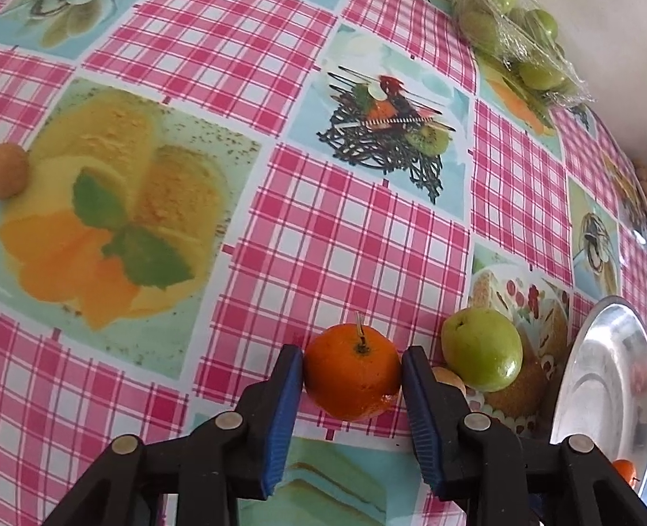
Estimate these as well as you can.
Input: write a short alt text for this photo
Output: a black gripper reaches around an orange citrus fruit on a pink checked tablecloth printed with food pictures.
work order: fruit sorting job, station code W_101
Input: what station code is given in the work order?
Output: the station code is W_101.
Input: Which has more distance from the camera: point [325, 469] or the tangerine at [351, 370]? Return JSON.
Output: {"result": "point [325, 469]"}
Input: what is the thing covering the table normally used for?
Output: a tablecloth is normally used to protect a table from spills and make it look nice.
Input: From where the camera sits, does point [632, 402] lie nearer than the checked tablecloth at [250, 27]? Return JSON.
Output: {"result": false}
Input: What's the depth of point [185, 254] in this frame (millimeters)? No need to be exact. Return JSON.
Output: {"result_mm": 142}
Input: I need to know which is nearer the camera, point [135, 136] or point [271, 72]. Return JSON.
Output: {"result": "point [135, 136]"}
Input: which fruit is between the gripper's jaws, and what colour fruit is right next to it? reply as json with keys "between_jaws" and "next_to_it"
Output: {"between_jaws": "orange citrus fruit", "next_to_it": "green fruit"}
